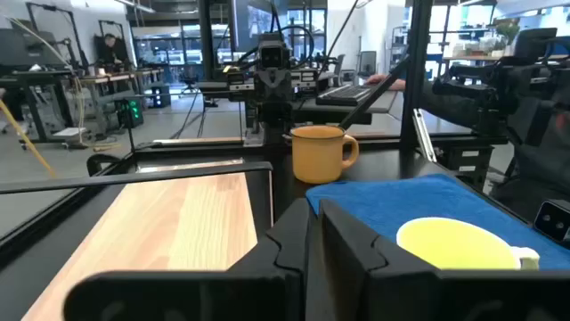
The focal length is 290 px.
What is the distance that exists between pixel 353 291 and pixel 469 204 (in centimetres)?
47.4

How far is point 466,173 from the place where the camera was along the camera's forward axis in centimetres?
77.4

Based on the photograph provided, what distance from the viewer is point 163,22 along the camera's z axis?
14.606 feet

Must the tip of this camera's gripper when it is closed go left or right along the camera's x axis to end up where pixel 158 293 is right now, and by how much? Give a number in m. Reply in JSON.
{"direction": "left", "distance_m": 0.026}

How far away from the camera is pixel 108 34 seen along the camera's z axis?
4006 millimetres

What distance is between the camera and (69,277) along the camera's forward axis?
0.308 metres

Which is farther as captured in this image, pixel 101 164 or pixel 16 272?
pixel 101 164

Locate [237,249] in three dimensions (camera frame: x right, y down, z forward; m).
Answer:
(-0.063, 0.108, 0.364)

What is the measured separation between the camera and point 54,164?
9.554ft

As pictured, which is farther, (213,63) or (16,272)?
(213,63)

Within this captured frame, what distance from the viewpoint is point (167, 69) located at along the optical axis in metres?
4.614

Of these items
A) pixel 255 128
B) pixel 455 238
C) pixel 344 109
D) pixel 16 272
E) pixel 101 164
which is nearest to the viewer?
pixel 455 238

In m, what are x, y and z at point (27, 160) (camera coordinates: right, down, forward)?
(-2.769, -0.036, 3.038)

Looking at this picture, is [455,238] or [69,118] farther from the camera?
[69,118]

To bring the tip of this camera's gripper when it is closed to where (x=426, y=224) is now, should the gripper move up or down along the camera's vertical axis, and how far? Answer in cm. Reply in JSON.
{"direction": "down", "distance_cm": 3.6}

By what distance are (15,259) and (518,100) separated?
3.383 ft

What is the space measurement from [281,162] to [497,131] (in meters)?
0.584

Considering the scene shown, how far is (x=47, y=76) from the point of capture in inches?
129.65

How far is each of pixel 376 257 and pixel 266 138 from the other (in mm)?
694

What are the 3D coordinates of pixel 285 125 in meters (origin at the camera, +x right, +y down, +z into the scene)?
(-0.005, -0.100, 0.757)

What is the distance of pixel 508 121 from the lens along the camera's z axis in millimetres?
753

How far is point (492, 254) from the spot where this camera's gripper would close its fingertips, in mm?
196

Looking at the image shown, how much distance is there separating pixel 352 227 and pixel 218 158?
65.2 cm

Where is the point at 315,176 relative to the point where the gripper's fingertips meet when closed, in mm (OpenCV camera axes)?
(44, 7, 443)

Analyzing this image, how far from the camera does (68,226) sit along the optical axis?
0.436 meters

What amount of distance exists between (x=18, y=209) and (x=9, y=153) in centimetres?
170.2

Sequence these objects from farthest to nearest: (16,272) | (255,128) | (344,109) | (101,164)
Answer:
(344,109), (255,128), (101,164), (16,272)
